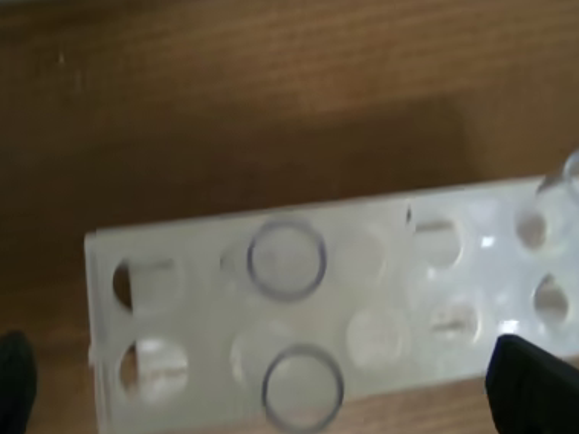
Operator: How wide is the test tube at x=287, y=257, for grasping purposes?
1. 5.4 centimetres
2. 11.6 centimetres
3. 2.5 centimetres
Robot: 3.
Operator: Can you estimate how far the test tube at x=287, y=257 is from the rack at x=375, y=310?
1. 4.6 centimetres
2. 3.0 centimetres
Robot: 2.
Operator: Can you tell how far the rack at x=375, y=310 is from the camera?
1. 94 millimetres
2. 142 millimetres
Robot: 2.
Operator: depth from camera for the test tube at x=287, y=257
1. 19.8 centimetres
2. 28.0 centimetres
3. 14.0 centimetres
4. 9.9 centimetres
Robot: 3.
